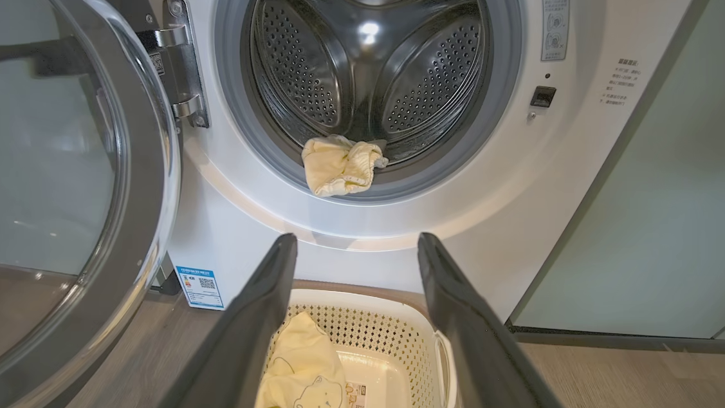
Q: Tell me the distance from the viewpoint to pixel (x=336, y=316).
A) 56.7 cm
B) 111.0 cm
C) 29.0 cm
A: A
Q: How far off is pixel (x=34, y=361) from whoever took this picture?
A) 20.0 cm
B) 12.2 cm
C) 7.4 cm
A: A
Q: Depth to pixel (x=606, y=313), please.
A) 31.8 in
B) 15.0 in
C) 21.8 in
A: C
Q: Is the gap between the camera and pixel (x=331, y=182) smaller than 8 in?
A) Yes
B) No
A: B
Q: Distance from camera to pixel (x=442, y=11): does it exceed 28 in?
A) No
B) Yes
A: A
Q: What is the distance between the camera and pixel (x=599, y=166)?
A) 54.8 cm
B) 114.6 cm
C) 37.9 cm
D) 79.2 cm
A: C
